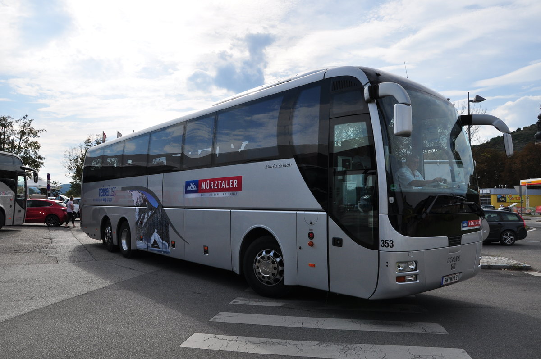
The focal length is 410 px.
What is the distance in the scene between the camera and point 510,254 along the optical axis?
1387 cm

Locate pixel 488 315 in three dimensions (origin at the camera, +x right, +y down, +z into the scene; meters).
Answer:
(3.12, 1.95, 5.87)

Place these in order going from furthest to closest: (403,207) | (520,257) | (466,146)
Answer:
1. (520,257)
2. (466,146)
3. (403,207)

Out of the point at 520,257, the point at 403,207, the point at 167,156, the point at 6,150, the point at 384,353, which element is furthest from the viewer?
the point at 6,150

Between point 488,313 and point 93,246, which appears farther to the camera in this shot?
point 93,246

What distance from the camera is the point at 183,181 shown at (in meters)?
9.12

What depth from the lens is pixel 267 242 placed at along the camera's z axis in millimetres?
6859

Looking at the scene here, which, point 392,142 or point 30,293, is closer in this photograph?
point 392,142

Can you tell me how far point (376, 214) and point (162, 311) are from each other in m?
3.40

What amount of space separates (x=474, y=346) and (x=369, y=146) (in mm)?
2596

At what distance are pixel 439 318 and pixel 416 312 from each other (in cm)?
40

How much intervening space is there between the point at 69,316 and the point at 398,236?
460 cm

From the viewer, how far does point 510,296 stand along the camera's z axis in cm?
725

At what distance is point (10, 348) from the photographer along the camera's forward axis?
14.8 feet

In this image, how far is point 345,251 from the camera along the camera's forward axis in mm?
5520

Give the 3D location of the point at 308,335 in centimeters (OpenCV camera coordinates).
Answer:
(46, 189, 497)

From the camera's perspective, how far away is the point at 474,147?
32.2 meters

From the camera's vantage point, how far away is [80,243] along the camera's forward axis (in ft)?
51.5

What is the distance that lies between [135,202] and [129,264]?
5.57ft

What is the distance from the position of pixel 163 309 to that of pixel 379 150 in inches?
154

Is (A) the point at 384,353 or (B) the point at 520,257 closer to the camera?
(A) the point at 384,353

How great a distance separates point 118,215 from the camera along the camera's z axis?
486 inches

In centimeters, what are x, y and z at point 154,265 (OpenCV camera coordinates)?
(-300, 224, 1066)
